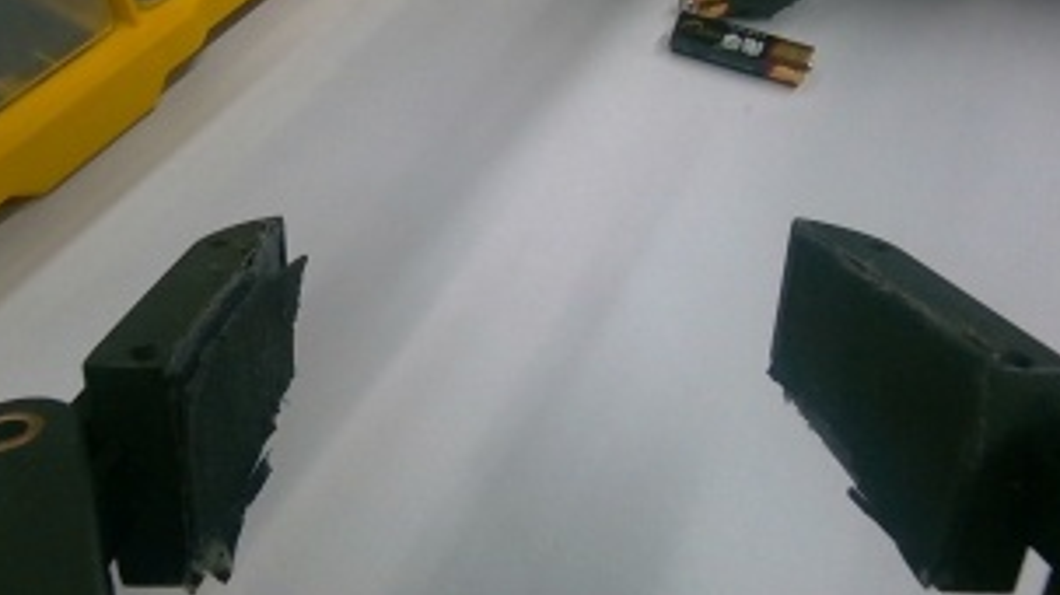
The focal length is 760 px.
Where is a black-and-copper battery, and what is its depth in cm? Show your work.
Location: (708, 36)
Opposite edges: (678, 29), (808, 69)
Size in pixels = √((808 − 678)² + (69 − 29)²) = 136 px
True size ≈ 4.7 cm
Depth = focal length × true size / size in pixels = 760 × 4.7 / 136 = 26.3 cm
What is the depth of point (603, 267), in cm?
22.3
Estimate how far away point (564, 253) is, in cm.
22.6
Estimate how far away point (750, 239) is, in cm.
22.9
